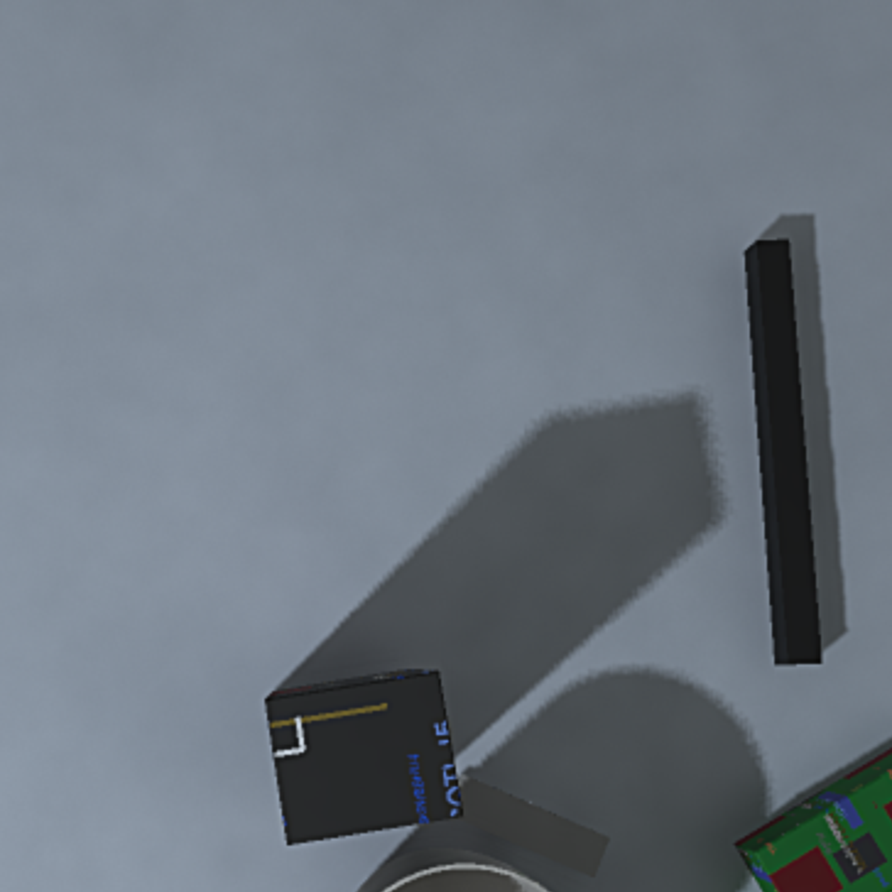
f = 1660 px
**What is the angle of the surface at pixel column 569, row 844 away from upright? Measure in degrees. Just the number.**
90

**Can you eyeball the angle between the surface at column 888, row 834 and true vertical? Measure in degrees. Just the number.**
90

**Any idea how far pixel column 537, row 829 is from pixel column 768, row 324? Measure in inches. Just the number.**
8.5

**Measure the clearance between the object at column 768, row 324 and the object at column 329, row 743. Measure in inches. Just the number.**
5.6

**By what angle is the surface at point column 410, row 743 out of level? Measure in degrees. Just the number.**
0

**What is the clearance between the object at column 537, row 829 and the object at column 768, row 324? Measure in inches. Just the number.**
3.7

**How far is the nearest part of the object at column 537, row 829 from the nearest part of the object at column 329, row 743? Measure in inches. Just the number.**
0.4

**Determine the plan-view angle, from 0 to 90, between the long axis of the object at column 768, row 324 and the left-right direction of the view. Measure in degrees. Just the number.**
88

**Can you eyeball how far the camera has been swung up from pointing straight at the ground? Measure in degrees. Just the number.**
9

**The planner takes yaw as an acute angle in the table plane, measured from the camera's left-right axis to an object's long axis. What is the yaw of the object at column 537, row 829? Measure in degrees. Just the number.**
22

